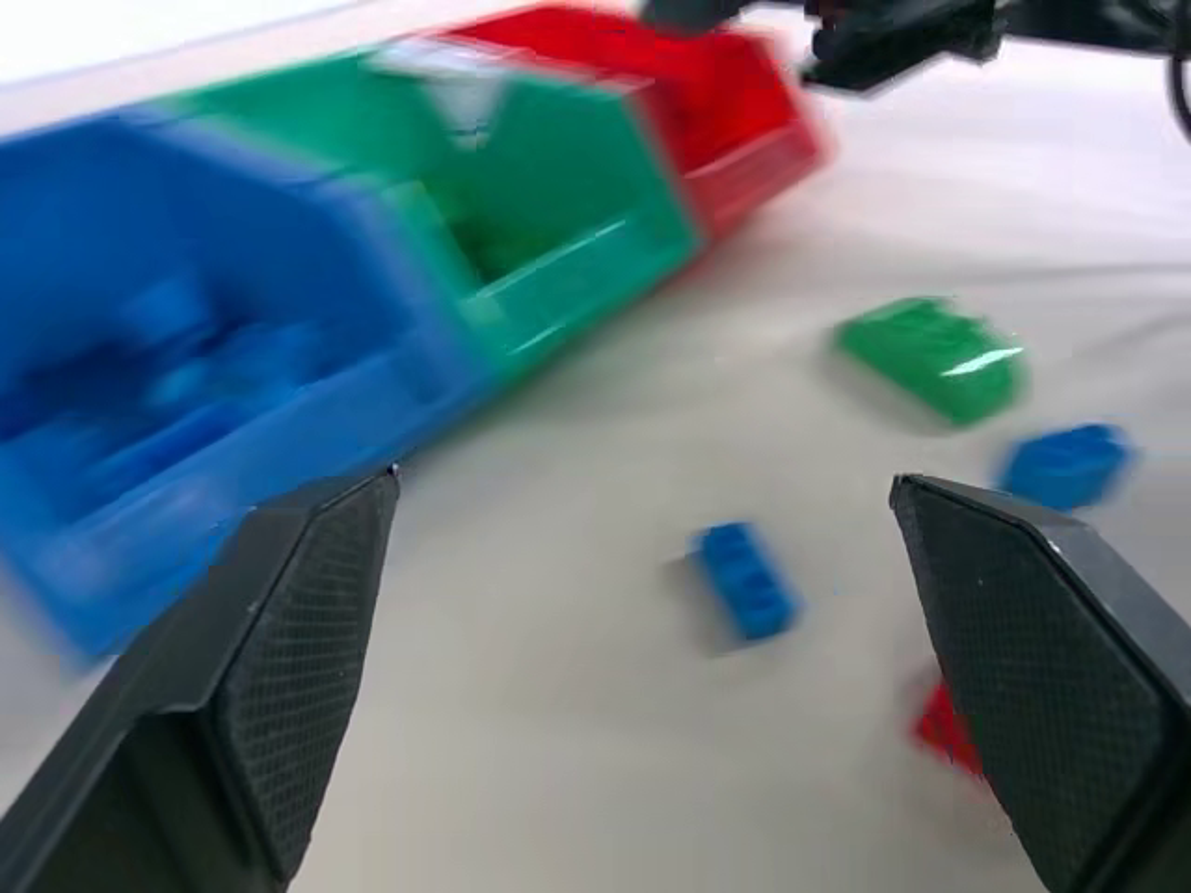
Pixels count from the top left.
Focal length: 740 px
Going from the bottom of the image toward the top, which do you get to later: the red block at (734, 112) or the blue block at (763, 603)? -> the red block
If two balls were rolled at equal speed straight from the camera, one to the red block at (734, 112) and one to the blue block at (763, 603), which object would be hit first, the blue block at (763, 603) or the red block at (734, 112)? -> the blue block
